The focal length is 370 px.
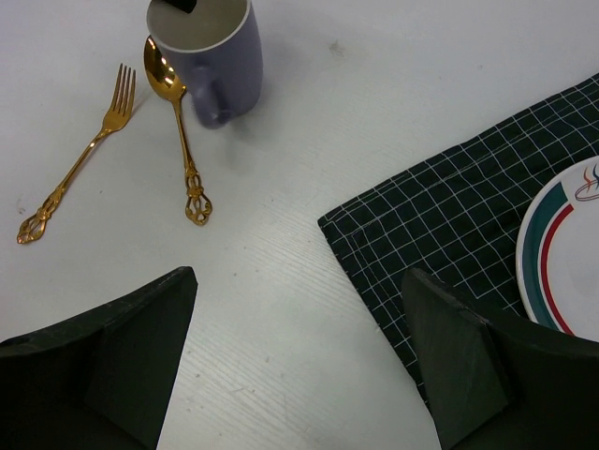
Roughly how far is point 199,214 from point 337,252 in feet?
0.433

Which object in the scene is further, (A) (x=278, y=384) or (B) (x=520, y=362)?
(A) (x=278, y=384)

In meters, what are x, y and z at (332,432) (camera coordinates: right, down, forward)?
(0.028, 0.161, 0.282)

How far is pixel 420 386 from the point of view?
28.0 centimetres

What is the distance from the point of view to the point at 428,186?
321mm

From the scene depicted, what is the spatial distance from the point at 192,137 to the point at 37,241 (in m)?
0.180

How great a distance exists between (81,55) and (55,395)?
0.452 metres

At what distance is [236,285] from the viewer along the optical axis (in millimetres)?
321

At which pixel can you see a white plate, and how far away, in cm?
[562, 253], 29.1 cm

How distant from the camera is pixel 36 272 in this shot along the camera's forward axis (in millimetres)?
346

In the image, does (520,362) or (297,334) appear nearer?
(520,362)

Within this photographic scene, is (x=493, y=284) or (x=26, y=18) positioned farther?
(x=26, y=18)

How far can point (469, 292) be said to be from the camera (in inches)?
11.54

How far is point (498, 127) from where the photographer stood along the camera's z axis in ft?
1.055

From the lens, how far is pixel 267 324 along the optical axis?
309 millimetres

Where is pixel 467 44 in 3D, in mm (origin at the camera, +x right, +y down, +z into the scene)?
(168, -175, 357)

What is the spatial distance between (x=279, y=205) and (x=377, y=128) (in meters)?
0.117

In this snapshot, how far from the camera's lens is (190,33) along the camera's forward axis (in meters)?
0.305
